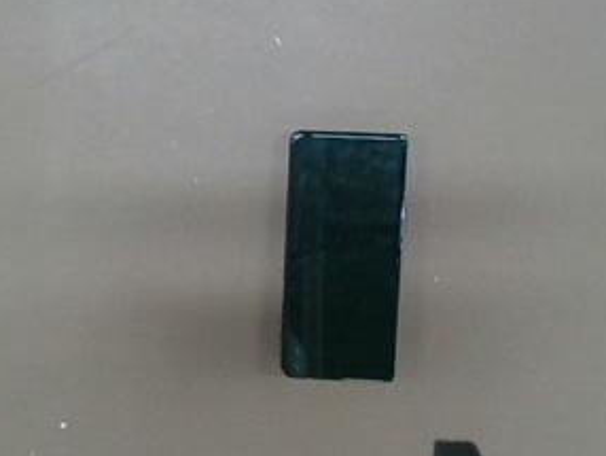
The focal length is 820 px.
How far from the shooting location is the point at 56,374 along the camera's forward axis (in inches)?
21.00

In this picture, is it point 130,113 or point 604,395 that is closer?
point 130,113

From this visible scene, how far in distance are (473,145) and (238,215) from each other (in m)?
0.154

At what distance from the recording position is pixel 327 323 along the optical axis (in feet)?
1.718

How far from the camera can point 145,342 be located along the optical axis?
53.2 cm

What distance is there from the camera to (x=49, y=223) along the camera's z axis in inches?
20.22

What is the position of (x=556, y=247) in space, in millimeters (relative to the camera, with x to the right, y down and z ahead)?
(160, 11, 533)

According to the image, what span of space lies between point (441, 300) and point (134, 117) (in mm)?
227

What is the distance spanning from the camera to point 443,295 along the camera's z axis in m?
0.536

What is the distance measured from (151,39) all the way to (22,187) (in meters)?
0.125

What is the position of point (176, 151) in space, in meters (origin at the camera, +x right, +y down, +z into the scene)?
(-0.080, -0.048, 0.509)

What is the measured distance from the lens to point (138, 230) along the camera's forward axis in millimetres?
518

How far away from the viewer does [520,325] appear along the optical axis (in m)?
0.542

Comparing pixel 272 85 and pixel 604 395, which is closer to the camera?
pixel 272 85

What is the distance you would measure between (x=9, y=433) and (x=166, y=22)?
287 mm

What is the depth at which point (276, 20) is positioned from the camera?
0.496 m

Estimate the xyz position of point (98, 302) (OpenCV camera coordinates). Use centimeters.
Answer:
(-13.2, 4.7, 52.5)

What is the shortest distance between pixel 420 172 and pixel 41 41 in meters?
0.250

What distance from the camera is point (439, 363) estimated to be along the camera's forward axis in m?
0.545

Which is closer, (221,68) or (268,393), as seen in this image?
(221,68)

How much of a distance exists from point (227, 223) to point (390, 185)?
0.105 m
